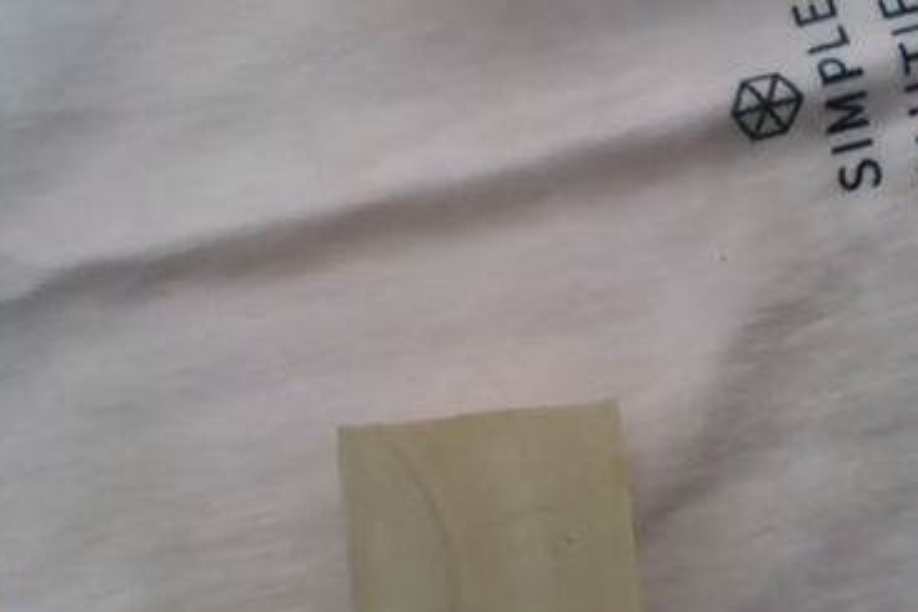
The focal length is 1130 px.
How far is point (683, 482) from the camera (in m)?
0.294
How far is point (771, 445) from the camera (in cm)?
29.5
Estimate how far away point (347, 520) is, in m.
0.234
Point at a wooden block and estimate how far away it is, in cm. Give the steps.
Pixel: (487, 492)
Edge pixels: (352, 572), (633, 539)
Span in pixels = √((633 - 352)² + (572 - 539)²) = 283 px
True span ≈ 5.8 cm
Depth = focal length × true span / span in pixels = 1130 × 5.8 / 283 = 23.2 cm
